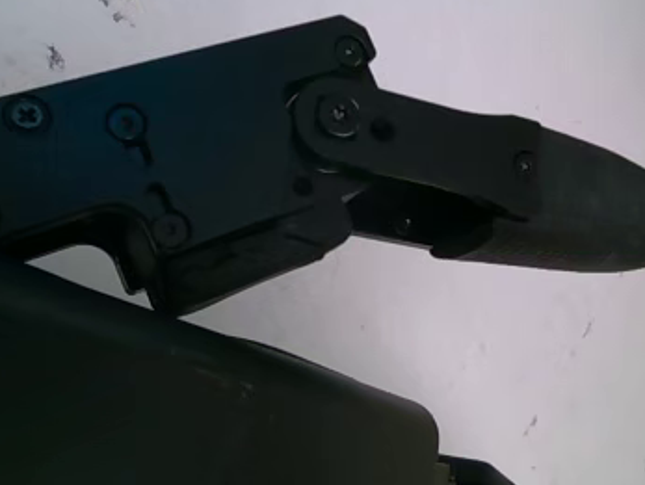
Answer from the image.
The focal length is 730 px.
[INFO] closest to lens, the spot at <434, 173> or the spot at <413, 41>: The spot at <434, 173>
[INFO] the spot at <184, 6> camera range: 152 millimeters
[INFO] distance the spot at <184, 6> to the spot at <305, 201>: 89 millimeters
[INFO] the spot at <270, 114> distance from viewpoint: 79 millimeters
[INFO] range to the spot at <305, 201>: 80 millimeters
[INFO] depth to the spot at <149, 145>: 73 millimeters
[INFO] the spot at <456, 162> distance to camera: 86 millimeters
